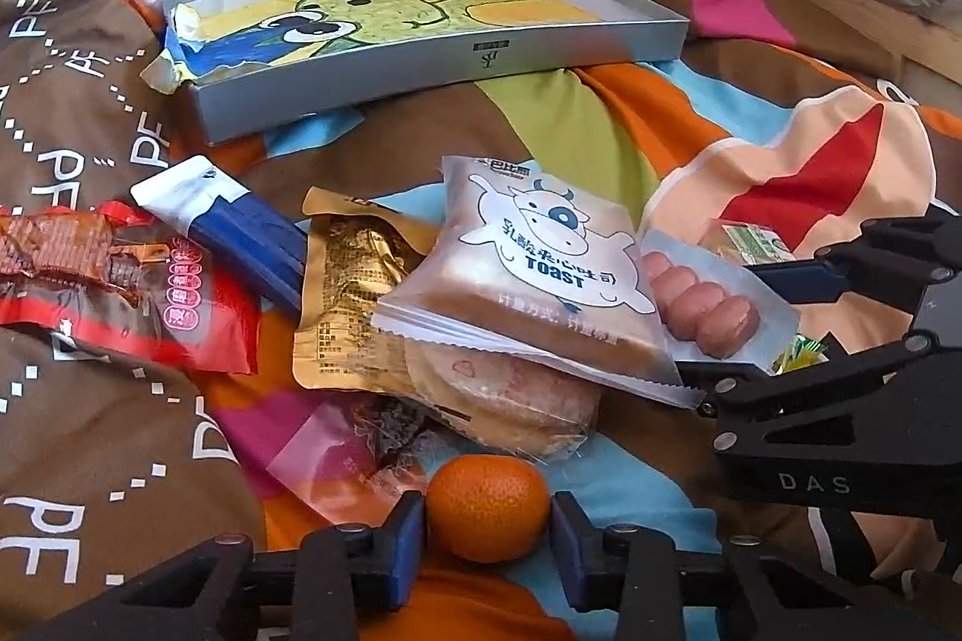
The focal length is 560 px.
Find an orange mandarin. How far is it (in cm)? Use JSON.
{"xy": [488, 522], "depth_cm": 13.6}
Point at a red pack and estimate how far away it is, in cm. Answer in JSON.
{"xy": [104, 277], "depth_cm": 16.5}
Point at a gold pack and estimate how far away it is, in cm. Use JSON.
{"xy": [341, 300], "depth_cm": 19.5}
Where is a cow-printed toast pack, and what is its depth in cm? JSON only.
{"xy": [542, 263], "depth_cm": 19.0}
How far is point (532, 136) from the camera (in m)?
0.286
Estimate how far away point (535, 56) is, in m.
0.301
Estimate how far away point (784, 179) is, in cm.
29.4
